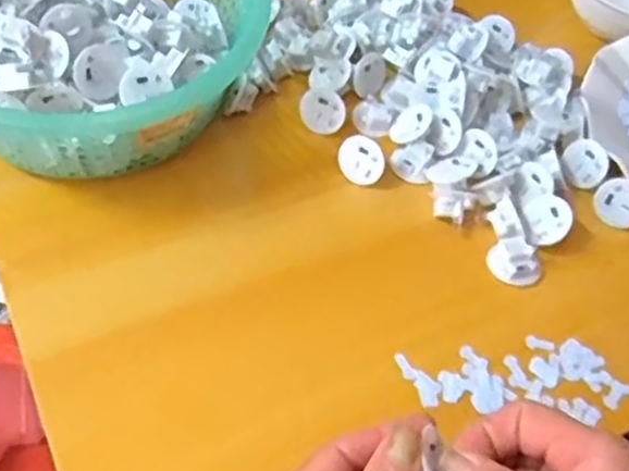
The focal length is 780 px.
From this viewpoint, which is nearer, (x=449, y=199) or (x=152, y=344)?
(x=152, y=344)

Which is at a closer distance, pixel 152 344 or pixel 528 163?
pixel 152 344

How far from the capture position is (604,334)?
0.487 m

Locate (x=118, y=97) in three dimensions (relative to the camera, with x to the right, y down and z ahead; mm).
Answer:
(-121, -85, 466)

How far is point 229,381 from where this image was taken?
0.443 m

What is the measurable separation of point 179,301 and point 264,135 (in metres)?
0.150

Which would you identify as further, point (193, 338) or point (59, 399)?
point (193, 338)

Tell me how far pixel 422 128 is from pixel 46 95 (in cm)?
25.1

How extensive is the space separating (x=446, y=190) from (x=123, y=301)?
0.222m

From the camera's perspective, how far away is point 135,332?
0.442 meters

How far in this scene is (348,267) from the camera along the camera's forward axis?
1.640ft

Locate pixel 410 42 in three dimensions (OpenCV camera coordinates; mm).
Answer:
(71, -142, 577)

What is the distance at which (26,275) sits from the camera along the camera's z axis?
0.454 m

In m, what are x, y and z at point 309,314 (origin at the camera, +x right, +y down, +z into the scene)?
(-0.003, 0.049, 0.481)

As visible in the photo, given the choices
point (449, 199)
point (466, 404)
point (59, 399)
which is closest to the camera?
point (59, 399)

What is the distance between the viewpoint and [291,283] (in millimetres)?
491

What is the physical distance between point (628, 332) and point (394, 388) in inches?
5.93

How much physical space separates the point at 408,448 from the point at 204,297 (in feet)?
0.562

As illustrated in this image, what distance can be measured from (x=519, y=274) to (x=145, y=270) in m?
0.231

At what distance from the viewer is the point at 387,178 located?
53.5 cm

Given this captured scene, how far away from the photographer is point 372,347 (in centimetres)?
47.3

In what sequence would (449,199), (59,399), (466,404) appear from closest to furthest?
1. (59,399)
2. (466,404)
3. (449,199)

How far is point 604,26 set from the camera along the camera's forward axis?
24.56 inches
